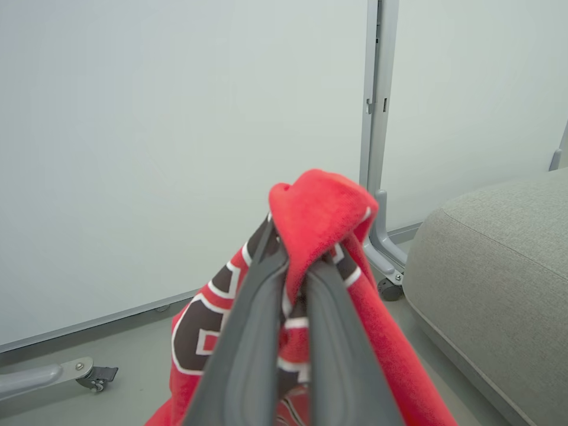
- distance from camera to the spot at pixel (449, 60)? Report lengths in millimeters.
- 759 millimeters
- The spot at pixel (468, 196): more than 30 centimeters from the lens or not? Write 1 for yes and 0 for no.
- 1
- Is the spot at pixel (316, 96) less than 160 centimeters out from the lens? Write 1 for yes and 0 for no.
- 1
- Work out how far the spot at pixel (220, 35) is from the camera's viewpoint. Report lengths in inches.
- 21.1 inches
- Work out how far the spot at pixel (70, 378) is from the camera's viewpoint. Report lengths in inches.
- 21.6 inches
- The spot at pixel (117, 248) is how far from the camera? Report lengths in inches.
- 24.5 inches
